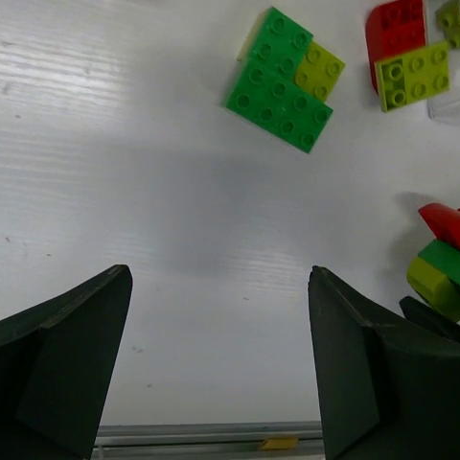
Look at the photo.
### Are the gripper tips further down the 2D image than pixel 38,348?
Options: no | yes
no

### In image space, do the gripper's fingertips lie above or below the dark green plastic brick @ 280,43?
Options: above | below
below

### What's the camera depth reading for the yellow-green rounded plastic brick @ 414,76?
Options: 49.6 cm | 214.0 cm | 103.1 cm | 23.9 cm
23.9 cm

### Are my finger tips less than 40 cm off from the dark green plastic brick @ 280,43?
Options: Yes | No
Yes

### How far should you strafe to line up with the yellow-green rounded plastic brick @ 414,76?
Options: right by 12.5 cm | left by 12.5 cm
right by 12.5 cm

